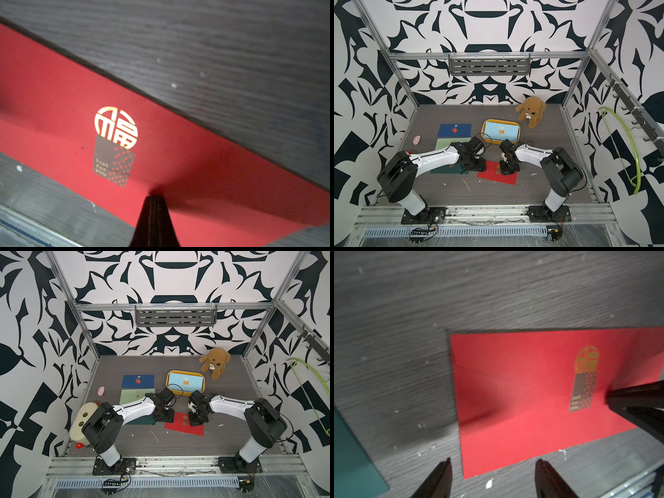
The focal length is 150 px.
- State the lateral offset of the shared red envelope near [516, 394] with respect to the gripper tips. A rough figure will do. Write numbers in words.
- twenty-one millimetres right
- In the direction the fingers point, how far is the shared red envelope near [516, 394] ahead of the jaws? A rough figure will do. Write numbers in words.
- forty-one millimetres
